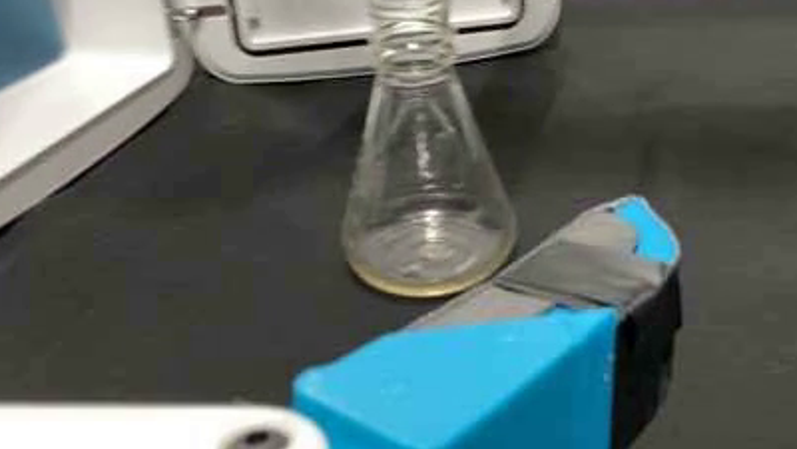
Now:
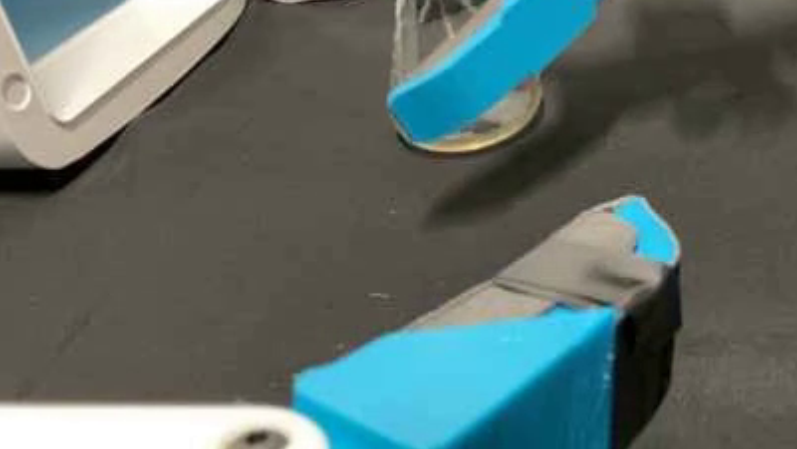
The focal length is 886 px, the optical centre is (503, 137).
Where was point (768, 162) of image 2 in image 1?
[743, 370]
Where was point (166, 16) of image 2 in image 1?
[96, 87]
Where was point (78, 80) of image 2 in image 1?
out of view
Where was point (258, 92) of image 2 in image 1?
[182, 189]
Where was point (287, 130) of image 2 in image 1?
[207, 244]
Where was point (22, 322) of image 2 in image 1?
out of view
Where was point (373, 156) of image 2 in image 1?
[298, 293]
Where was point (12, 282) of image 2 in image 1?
out of view
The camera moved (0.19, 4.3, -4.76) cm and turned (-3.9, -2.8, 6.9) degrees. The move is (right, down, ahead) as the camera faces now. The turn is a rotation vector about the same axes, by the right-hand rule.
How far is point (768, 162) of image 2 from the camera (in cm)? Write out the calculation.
In image 1: (743, 370)
Lens distortion: small
Corrected for the turn = (743, 370) rotated by (3.9, 2.8, -6.9) degrees = (809, 277)
Disparity in y = 277 − 162 = 115 px
Pixels from centre = 277 − 137 = 140 px
Depth = (focal length × move down − pixels from centre × move ahead) / disparity = (886 × 4.3 − 140 × (-4.76)) / 115 = (3809.8 − (-666.4)) / 115 = 4476.2 / 115 = 38.9 cm
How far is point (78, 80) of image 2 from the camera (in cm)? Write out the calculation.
In image 1: out of view, so can't triangulate
Depth ≈ 54.4 cm
